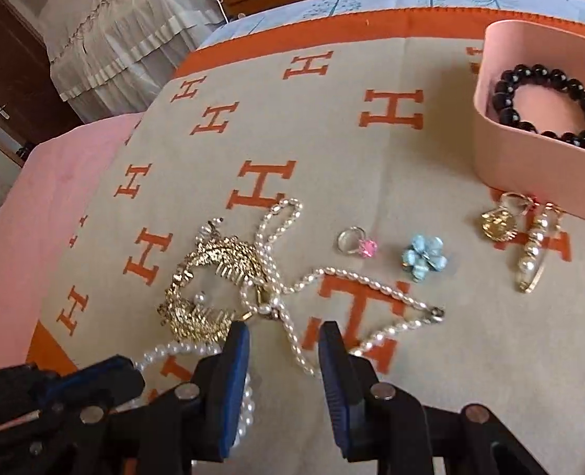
Please tell me the depth of the spot at pixel (548, 338) as seen from the camera. Use inches.
4 inches
From the camera, how far is the blue flower brooch at (426, 255)? Use inches.
5 inches
How far is the pearl pin at (532, 251) from me, looking through this camera? Use inches.
5 inches
distance from camera to the spot at pixel (65, 22)? Use inches.
47 inches
